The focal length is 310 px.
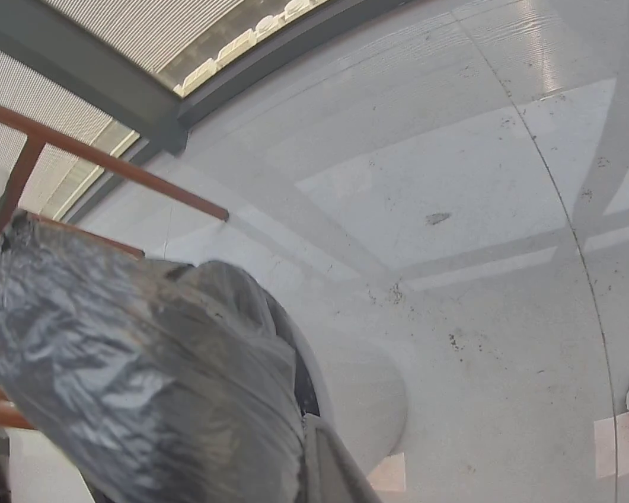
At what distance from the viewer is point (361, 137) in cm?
52.7

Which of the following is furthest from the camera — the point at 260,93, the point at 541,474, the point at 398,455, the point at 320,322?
the point at 260,93

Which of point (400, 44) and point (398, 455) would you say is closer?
point (398, 455)

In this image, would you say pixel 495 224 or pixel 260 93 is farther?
pixel 260 93

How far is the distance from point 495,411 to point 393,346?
0.148m

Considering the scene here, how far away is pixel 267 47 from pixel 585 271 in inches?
32.23

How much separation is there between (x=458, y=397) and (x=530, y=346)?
0.332 ft

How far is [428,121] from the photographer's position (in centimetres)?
47.0

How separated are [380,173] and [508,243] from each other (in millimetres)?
223

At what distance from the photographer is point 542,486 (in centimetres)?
22.9

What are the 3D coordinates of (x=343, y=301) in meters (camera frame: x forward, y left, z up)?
(0.441, -0.042, -0.072)

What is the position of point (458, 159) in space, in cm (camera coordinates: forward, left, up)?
(42.5, -21.4, 13.6)

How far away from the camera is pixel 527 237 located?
1.120ft

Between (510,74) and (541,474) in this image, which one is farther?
(510,74)

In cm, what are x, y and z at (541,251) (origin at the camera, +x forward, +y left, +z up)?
(32.7, -27.8, 0.2)

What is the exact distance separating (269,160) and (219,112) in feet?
1.203

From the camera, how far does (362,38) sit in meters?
0.607

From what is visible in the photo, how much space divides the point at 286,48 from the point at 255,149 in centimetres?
27.3

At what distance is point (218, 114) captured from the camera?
33.64 inches

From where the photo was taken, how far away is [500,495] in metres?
0.248

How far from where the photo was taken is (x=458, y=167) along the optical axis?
0.422 meters

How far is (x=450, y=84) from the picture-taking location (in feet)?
1.532

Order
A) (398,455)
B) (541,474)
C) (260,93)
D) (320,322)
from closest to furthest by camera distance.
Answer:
(541,474), (398,455), (320,322), (260,93)
